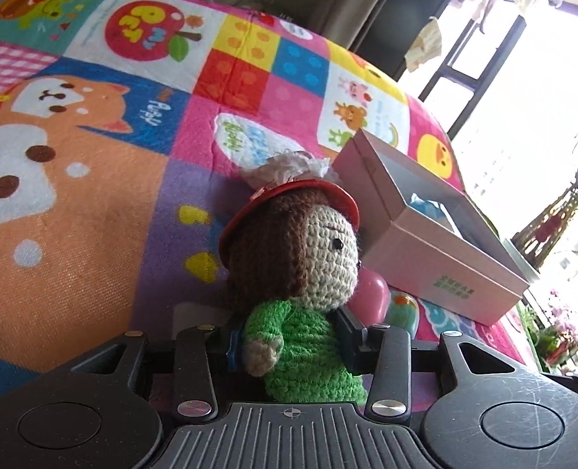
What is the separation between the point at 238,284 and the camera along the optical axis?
0.433ft

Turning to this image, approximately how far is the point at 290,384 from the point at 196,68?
1.432 ft

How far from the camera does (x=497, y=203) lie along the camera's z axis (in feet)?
7.273

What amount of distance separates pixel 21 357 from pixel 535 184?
8.859ft

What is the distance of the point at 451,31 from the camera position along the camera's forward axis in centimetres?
271.3

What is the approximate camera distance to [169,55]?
39.1 cm

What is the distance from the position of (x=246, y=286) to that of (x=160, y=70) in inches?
15.21

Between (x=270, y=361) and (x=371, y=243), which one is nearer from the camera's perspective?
(x=270, y=361)

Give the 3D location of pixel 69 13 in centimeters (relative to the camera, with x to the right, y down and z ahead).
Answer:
(-32.3, -32.4, 31.9)

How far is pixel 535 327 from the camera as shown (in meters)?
1.325

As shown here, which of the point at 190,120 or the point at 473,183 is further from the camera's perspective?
the point at 473,183

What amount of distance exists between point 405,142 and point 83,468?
2.137 ft

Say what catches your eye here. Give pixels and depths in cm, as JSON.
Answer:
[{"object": "open pink box", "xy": [435, 250], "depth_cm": 23.8}, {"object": "doll", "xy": [294, 290], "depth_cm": 12.2}]

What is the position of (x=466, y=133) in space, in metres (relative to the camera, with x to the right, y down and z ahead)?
(1.563, -0.889, 2.513)

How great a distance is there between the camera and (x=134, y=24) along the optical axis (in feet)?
1.207

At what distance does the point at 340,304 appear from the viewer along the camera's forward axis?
0.131 m

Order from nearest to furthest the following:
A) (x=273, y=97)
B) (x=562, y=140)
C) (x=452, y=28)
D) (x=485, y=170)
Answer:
1. (x=273, y=97)
2. (x=562, y=140)
3. (x=485, y=170)
4. (x=452, y=28)

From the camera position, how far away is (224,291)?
178 mm
